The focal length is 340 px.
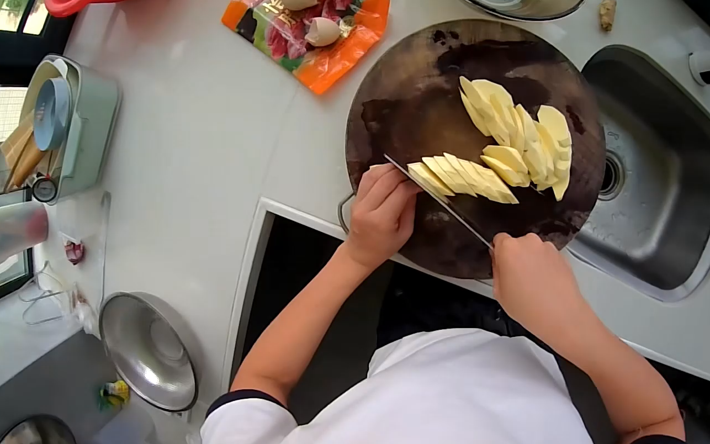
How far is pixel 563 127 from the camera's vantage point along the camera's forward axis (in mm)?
344

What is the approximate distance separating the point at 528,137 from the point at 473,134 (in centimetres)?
6.7

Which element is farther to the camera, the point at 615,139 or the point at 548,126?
the point at 615,139

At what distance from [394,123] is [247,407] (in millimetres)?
354

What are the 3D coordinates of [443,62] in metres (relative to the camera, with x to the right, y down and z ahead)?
(0.102, -0.194, 0.369)

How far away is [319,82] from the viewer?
1.383 feet

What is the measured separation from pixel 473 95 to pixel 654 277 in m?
0.62

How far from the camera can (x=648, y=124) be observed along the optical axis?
0.53m

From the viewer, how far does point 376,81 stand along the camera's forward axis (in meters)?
0.39

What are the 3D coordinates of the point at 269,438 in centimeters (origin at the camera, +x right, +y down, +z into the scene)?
(-8.1, 19.0, 25.2)

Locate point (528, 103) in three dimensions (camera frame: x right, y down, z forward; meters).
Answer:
(0.207, -0.150, 0.359)

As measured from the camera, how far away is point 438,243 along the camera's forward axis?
41.3cm

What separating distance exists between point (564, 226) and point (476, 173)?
0.15m

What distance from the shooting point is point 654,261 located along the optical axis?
53.8cm

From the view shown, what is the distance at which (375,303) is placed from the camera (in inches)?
25.16

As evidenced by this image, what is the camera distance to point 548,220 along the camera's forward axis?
1.261 feet

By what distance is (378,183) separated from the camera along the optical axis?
350mm

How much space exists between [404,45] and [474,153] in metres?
0.16

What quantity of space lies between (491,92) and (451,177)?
0.383 ft

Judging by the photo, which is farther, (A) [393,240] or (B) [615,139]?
(B) [615,139]
